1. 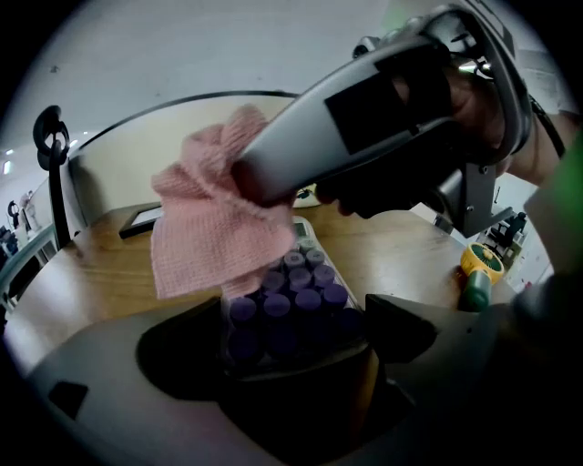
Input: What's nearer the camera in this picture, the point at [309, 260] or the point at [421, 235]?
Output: the point at [309, 260]
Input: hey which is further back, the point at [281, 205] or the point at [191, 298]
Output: the point at [191, 298]
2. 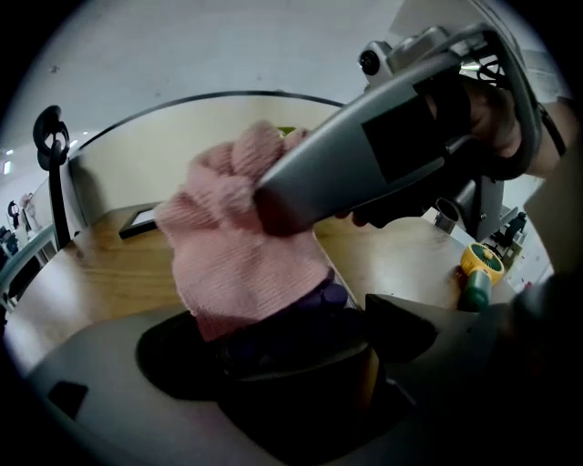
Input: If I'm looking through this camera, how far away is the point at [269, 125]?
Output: 6.3 centimetres
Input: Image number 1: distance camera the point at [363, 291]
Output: 12.1 centimetres
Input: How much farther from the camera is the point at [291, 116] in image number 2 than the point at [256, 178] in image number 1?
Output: 21.7 centimetres
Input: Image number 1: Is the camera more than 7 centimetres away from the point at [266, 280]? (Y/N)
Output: Y
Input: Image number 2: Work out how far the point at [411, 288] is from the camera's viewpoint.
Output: 12.2 centimetres
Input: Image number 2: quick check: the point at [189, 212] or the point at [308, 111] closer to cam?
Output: the point at [189, 212]
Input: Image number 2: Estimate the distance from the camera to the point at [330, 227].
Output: 23.2 centimetres
